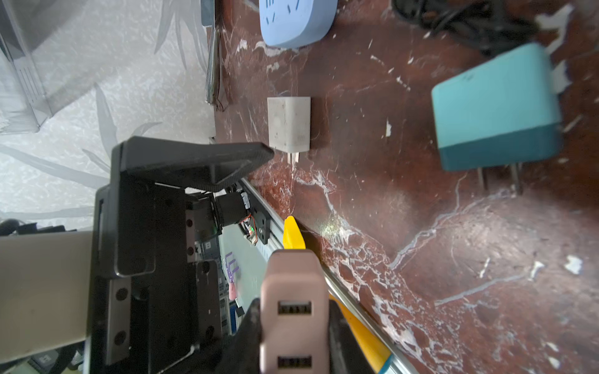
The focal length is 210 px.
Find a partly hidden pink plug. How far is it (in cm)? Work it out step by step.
Position in the image: (292, 275)
Opposite edges: (260, 311), (328, 311)
Span in the image = 328 - 260 = 68 px
Actual span ≈ 2.5 cm
Depth = focal length · actual span / span in the image = 210 · 2.5 / 68 = 7.7 cm
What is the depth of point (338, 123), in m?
0.210
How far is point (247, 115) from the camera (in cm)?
39.3
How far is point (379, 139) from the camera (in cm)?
17.5
